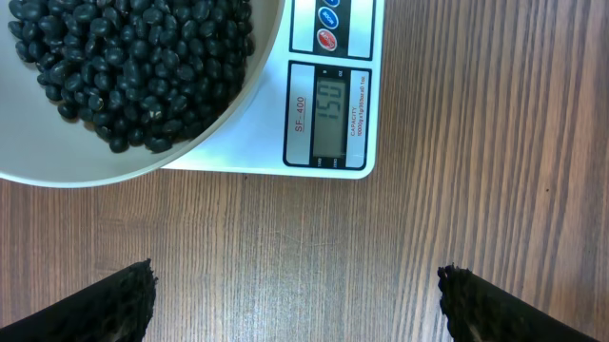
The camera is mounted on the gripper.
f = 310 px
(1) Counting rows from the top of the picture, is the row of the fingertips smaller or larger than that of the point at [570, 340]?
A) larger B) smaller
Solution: B)
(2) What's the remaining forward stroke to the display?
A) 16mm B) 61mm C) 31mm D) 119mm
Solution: D)
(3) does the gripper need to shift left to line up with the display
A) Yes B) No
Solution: B)
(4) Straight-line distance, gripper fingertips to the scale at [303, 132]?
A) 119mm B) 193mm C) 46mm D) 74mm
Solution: A)
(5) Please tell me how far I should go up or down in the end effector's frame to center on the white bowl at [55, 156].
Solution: 15mm up.
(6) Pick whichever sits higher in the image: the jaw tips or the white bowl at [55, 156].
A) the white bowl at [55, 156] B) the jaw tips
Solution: A)
